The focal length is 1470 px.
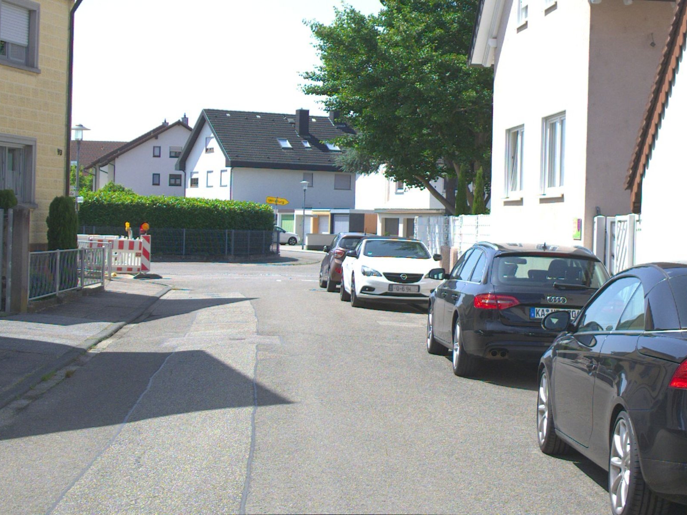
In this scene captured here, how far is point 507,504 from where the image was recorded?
838cm

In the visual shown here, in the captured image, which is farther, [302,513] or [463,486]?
[463,486]

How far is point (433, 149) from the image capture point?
132ft

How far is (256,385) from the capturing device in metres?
14.1

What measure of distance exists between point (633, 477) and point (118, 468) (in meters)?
3.31

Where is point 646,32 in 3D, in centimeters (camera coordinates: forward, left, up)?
(2187, -450, 332)

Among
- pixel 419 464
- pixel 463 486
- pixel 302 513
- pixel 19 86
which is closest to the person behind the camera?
pixel 302 513

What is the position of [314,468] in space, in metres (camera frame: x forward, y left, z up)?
(9.37, 0.19, -1.33)

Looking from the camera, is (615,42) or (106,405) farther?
(615,42)

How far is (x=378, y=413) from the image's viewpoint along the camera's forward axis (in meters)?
12.1

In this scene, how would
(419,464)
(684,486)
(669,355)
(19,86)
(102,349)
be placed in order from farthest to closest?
(19,86), (102,349), (419,464), (669,355), (684,486)

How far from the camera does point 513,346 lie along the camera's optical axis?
48.4 ft

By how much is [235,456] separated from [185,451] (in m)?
0.45

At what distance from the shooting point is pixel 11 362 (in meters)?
16.0

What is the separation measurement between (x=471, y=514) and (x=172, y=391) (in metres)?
6.23

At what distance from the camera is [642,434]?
746cm

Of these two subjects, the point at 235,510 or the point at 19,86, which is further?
the point at 19,86

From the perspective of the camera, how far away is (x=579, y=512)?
8.15 m

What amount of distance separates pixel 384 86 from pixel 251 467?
2949cm

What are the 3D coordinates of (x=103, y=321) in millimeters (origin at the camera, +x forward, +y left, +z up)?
(23055, 3760, -994)

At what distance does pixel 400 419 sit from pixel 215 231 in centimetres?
4808

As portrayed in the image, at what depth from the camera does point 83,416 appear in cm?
1231

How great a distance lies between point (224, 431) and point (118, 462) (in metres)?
1.45
